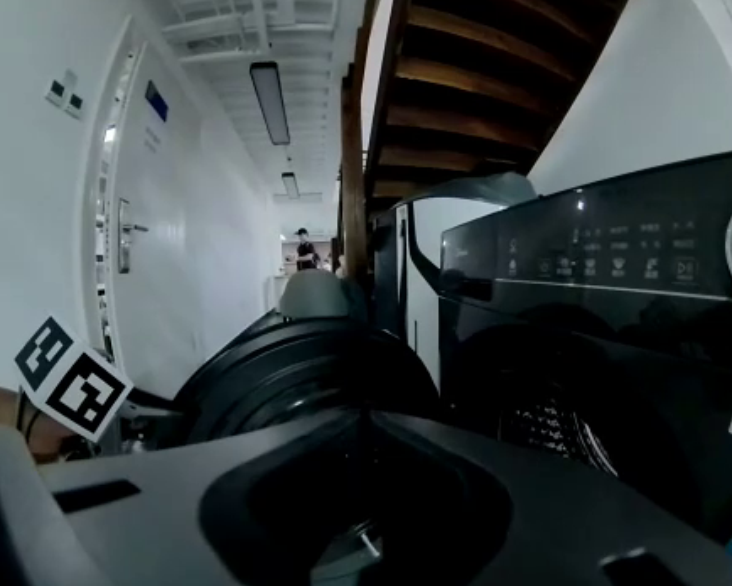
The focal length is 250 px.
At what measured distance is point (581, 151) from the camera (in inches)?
48.00

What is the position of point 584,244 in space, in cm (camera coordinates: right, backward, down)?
(19.2, -18.1, -4.2)

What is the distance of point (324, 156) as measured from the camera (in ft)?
11.50

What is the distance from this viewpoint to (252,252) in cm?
347.7

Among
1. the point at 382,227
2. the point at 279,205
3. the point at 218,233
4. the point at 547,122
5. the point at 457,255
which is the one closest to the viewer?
the point at 457,255

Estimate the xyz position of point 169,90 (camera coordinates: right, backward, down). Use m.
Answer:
(-1.218, -1.079, -1.247)

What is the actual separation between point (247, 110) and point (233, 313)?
2.20m

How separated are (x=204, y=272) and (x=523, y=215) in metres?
2.21

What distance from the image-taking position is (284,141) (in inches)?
95.34

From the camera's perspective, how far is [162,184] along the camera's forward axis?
119.8cm

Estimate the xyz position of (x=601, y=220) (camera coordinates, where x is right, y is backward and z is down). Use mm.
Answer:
(195, -162, -60)

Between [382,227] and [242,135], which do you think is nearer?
[382,227]

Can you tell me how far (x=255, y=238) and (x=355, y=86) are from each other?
9.108ft

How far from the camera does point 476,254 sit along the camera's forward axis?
360 mm

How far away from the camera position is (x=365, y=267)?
182.5 centimetres

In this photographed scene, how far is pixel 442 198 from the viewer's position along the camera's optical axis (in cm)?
74.1

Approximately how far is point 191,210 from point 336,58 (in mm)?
1598

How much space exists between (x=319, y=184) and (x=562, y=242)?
4.77 m

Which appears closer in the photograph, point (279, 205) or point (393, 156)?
point (393, 156)

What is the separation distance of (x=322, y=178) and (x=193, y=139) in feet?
9.53

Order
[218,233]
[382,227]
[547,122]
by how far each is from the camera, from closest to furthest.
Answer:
1. [382,227]
2. [547,122]
3. [218,233]

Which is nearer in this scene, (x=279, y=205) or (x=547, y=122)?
(x=547, y=122)

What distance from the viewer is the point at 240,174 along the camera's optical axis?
2815 millimetres
